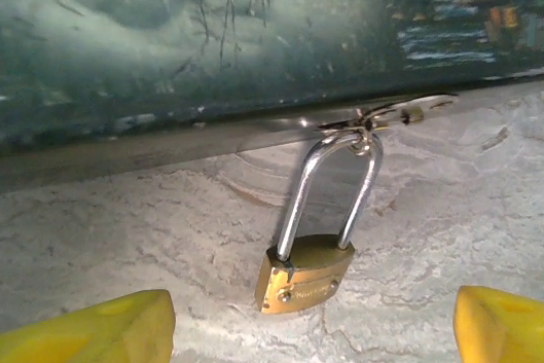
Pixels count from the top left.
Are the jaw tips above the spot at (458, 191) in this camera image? no
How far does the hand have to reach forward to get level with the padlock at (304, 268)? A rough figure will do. 1 in
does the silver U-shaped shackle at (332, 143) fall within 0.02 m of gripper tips no
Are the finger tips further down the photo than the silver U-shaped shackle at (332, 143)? yes
